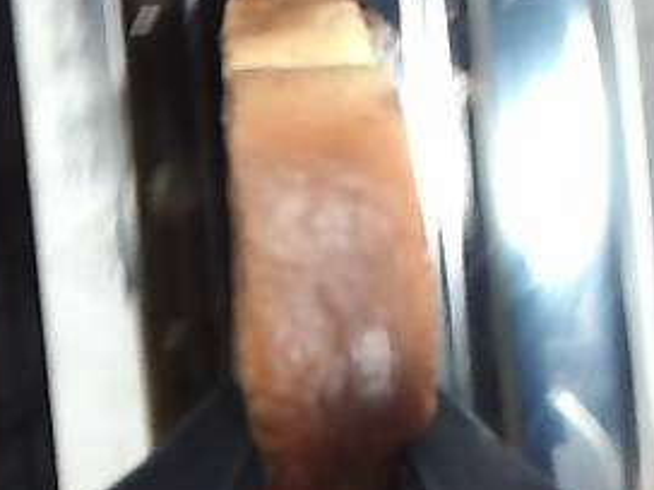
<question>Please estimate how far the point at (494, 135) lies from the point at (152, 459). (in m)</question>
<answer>0.067 metres</answer>
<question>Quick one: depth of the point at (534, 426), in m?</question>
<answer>0.148 metres</answer>
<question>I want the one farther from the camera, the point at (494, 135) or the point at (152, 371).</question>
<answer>The point at (152, 371)</answer>
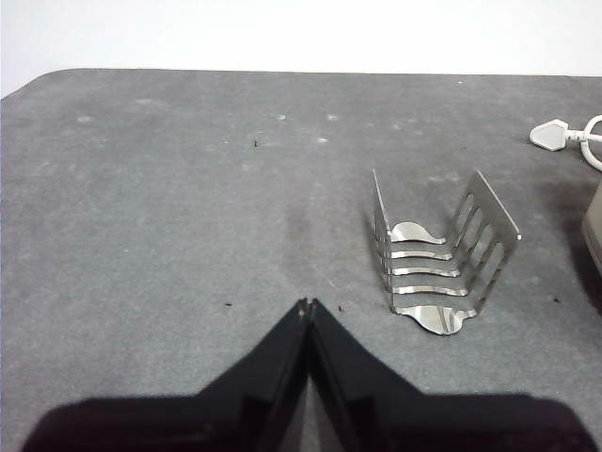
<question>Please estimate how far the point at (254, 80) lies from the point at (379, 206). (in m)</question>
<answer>0.424 metres</answer>
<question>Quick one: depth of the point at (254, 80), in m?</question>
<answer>0.670 metres</answer>
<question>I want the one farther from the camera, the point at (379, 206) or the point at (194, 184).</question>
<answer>The point at (194, 184)</answer>
